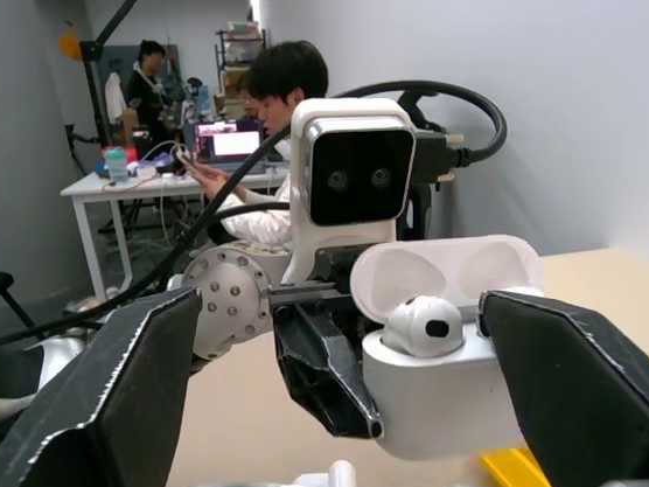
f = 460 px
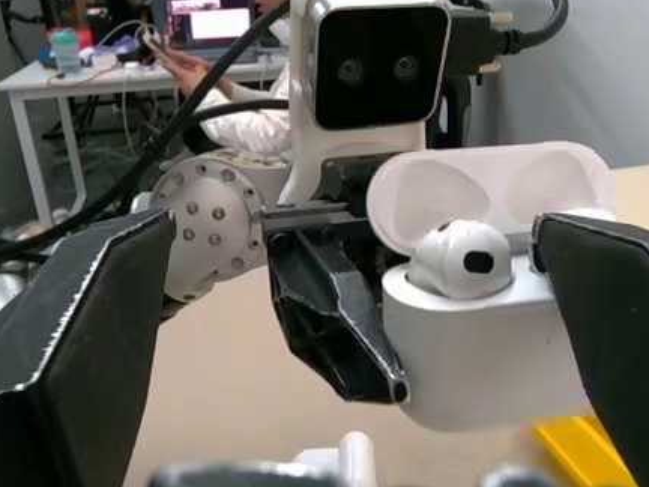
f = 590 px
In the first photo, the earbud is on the right.
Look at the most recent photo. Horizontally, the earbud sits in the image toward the right.
